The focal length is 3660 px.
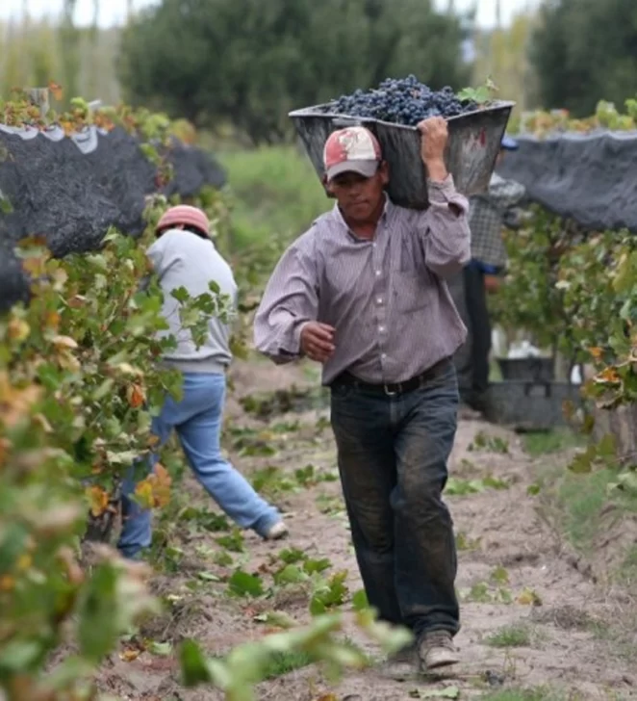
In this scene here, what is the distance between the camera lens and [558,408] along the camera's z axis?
27506 millimetres

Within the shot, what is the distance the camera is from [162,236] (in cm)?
1838

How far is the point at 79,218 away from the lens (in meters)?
14.2

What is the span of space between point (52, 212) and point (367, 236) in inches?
47.1

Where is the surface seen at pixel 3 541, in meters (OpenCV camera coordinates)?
(-0.54, 0.33, 6.26)

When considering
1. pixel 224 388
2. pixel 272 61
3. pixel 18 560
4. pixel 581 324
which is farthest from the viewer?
pixel 272 61

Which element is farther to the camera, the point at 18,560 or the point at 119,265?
the point at 119,265

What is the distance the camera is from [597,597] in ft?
53.8

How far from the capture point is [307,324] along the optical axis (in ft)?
42.1

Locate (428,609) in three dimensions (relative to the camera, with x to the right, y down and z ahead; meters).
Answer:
(0.41, 0.95, 13.46)

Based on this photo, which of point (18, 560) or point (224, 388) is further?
point (224, 388)

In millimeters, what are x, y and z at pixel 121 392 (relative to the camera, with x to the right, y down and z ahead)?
(-741, 158, 13776)

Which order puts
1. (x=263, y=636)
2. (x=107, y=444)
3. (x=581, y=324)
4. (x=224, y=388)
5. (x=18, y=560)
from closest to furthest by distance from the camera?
1. (x=18, y=560)
2. (x=107, y=444)
3. (x=263, y=636)
4. (x=224, y=388)
5. (x=581, y=324)

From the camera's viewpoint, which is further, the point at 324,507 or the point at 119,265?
the point at 324,507

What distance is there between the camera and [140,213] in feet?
62.5

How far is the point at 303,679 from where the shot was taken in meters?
13.4

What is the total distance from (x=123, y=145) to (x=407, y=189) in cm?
818

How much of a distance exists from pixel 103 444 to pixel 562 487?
9724mm

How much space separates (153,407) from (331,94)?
216ft

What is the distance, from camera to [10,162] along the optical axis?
13198mm

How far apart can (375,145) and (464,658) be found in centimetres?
213

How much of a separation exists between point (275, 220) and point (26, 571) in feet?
192

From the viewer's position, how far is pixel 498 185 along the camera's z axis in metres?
26.7
